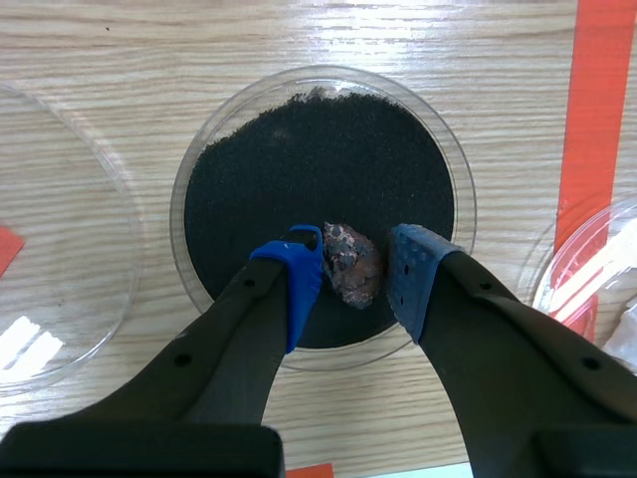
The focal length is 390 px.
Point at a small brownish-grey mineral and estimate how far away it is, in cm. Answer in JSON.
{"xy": [352, 263], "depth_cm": 13.9}
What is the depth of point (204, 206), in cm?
11.8
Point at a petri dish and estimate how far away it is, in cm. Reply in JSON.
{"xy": [67, 208], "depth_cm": 11.5}
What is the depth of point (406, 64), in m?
0.12
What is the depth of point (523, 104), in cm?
12.4
